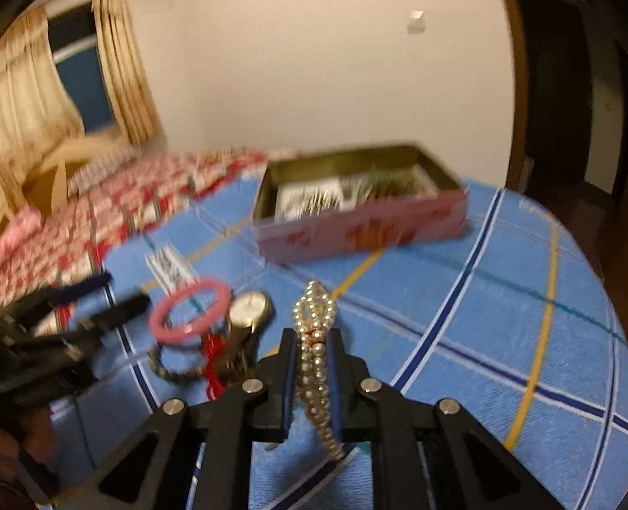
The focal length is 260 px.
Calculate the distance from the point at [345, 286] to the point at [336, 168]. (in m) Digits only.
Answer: 0.191
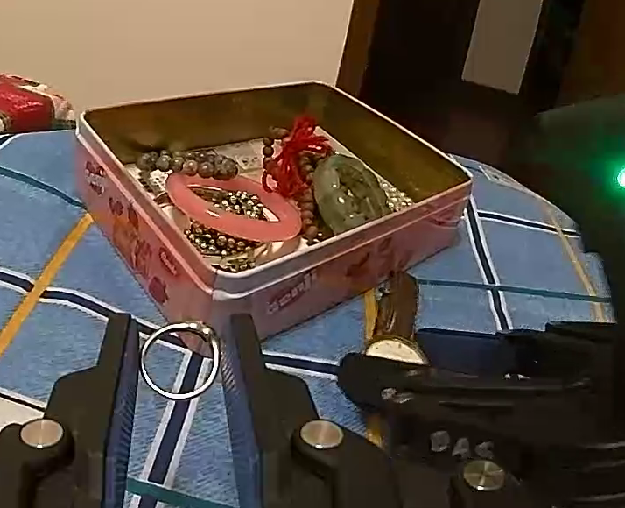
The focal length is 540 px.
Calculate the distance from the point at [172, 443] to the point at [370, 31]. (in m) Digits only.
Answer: 1.282
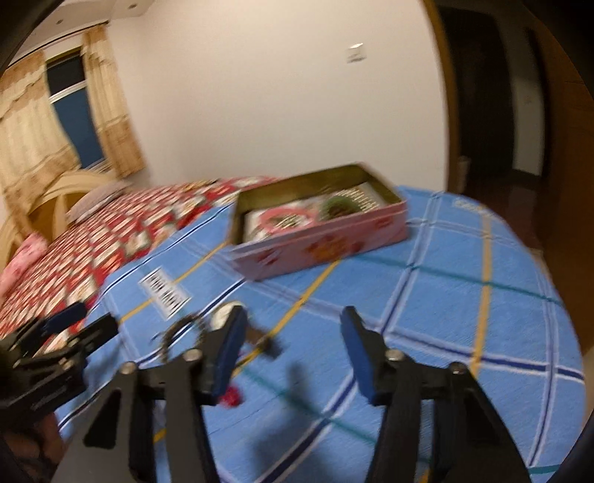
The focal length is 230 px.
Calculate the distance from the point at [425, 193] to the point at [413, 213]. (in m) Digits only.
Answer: 0.062
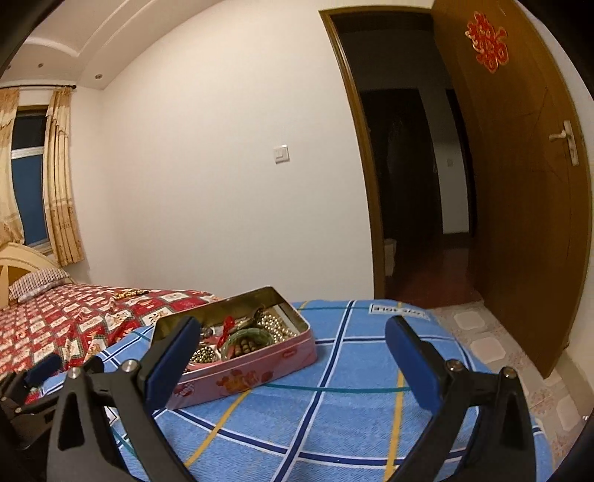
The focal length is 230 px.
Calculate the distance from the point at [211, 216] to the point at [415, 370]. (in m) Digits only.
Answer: 1.508
